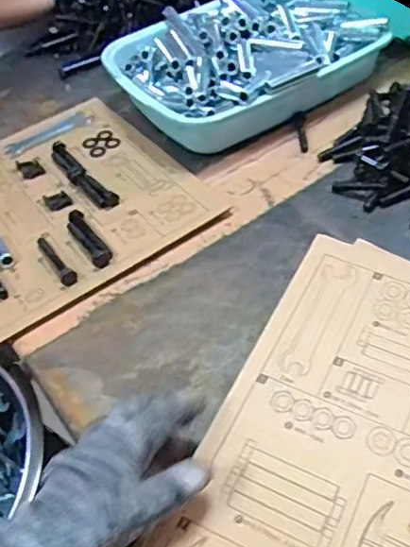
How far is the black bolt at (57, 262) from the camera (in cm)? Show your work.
Endpoints: (37, 242), (75, 284)
Actual span ≈ 5.4 cm
Apparent span = √((75 − 37)² + (284 − 242)²) = 57 px
Focal length ≈ 550 px
Distance = focal length × actual span ÷ apparent span = 550 × 5.4 ÷ 57 = 52.1 cm
